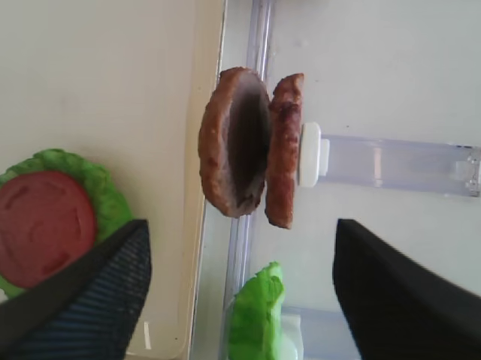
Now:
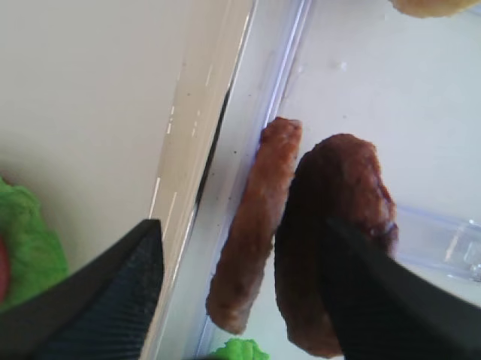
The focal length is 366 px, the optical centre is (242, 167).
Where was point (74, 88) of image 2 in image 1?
[126, 100]
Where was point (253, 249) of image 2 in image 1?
[213, 132]
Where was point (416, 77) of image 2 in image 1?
[366, 37]
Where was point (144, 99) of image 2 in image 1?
[170, 97]
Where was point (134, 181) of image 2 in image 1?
[171, 156]
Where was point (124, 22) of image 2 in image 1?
[151, 51]
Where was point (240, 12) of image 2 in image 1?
[223, 26]
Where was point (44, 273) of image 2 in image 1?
[117, 223]
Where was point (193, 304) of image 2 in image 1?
[228, 246]
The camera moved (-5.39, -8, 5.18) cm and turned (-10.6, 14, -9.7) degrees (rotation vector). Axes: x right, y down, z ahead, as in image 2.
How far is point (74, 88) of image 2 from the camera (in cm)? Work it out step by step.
Match in image 1: (126, 100)
Lens distortion: small
Corrected for the turn = (126, 100) rotated by (10.6, -14, 9.7) degrees = (28, -17)
Shift in y = -17 - 88 = -105 px
Pixels from centre = -17 - 167 = -184 px
Depth = (focal length * move down - pixels from centre * move ahead) / shift = (366 * (-8) - (-184) * 5.18) / (-105) = (-2928 - (-953.12)) / (-105) = -1974.88 / (-105) = 18.8 cm
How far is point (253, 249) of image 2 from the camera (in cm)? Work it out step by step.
Match in image 1: (213, 132)
Lens distortion: small
Corrected for the turn = (213, 132) rotated by (10.6, -14, 9.7) degrees = (130, 45)
Shift in y = 45 - 249 = -204 px
Pixels from centre = 45 - 167 = -122 px
Depth = (focal length * move down - pixels from centre * move ahead) / shift = (366 * (-8) - (-122) * 5.18) / (-204) = (-2928 - (-631.96)) / (-204) = -2296.04 / (-204) = 11.3 cm
